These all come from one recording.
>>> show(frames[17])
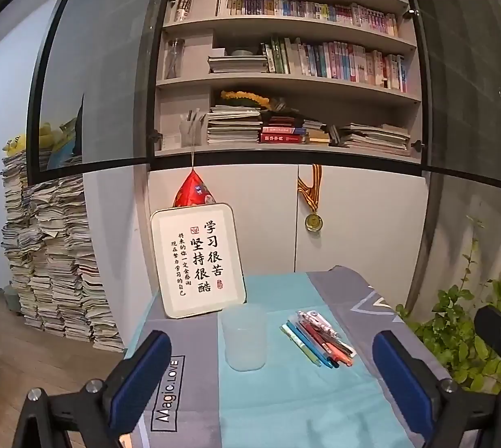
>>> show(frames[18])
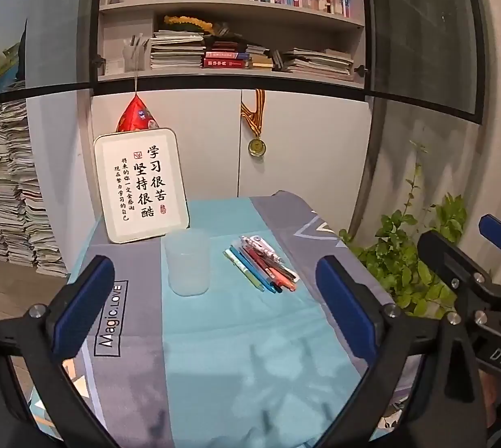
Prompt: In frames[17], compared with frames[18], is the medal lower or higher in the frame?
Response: lower

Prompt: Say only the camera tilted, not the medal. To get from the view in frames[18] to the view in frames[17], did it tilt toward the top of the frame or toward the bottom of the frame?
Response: toward the top of the frame

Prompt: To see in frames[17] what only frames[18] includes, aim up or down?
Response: down

